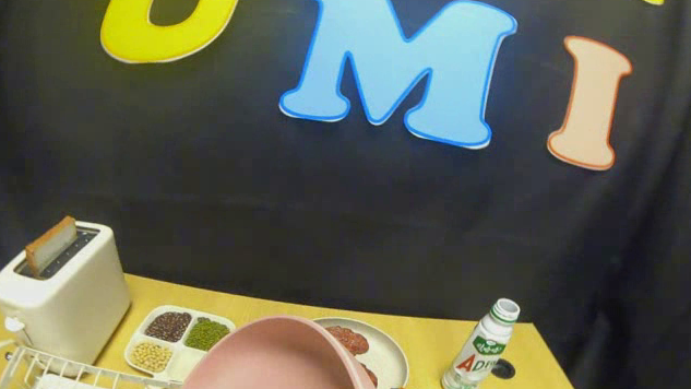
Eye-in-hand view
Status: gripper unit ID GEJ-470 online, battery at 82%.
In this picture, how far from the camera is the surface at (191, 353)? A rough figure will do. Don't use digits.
forty-three centimetres
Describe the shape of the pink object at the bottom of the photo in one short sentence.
It has a rounded, bowl-like shape with a curved rim.
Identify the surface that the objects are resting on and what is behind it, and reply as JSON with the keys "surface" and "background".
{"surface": "yellowish wood-toned tabletop", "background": "black cloth with large colourful letters"}
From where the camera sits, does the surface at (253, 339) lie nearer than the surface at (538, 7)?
yes
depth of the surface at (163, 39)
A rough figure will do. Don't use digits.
fifty centimetres
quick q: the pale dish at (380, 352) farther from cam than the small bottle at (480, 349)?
yes
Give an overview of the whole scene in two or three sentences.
A yellowish table holds a white toaster with a slice of bread, a divided dish of beans or grains, a pink bowl, a plate with reddish-brown food and a small white bottle. Part of a white wire rack shows at the lower left. Behind the table hangs a dark backdrop decorated with large colourful letters.
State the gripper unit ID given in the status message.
GEJ-470
